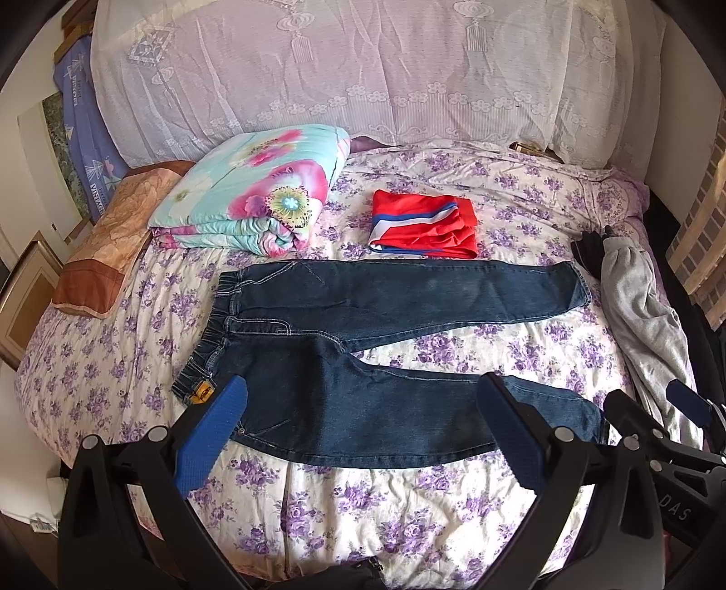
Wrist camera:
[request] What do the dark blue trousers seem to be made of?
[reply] Denim
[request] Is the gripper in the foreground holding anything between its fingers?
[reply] No, its fingers are open and do not appear to be holding anything.
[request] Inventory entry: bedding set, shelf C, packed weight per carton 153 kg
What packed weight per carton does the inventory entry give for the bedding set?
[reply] 153 kg
[request] What's the camera's distance to the folded red garment at (424, 224), in mm? Roughly is fine.
[reply] Looks like 549 millimetres.
[request] How far is the floral bedsheet at (477, 344) from where the picture was taken, in mm? Roughly is fine.
[reply] I'd say 411 millimetres.
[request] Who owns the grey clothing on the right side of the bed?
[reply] Can't tell from the photo
